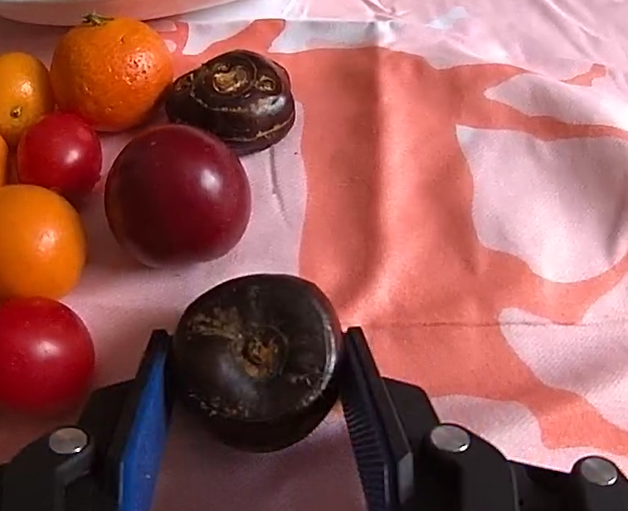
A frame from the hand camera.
the dark red plum at pixel x=177, y=204 depth value (inches):
4.8
the dark red plum at pixel x=177, y=204 / the surface at x=105, y=238 distance (inches):
1.5
depth of the surface at x=589, y=201 (inches):
6.0
depth to the surface at x=525, y=149 (inches):
6.4
distance camera to the surface at x=557, y=474 (inches):
3.1
the surface at x=591, y=19 camera distance (inches):
8.2
range the surface at x=17, y=387 to the surface at x=525, y=149 (inches):
6.6
